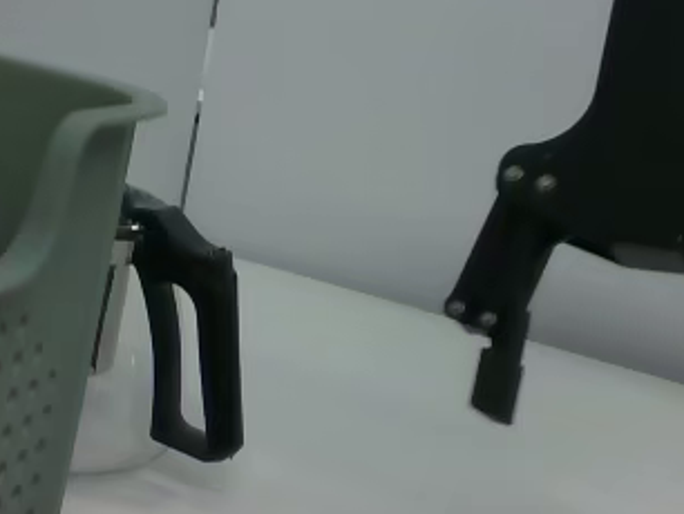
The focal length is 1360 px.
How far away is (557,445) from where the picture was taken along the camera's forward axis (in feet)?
2.429

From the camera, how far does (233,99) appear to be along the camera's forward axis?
0.994 metres

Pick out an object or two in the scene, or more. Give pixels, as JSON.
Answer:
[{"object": "black handle", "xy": [179, 336]}]

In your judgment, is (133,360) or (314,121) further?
(314,121)

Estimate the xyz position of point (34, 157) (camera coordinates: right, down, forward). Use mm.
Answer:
(-94, -30, 410)

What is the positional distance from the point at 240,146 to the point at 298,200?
0.196 ft

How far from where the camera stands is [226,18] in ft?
3.228

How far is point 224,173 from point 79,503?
18.75 inches

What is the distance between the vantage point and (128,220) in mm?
576

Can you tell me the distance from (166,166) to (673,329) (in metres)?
0.376

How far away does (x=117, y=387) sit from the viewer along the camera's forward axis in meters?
0.652

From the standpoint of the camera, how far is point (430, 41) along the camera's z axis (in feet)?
3.048

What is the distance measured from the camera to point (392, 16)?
0.935 m

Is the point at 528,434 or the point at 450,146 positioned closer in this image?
the point at 528,434

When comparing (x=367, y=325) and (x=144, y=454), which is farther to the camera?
(x=367, y=325)

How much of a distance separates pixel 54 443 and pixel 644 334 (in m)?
0.606

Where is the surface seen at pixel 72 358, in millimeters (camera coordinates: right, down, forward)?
(-74, 28, 372)

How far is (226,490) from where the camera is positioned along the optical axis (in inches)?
23.75
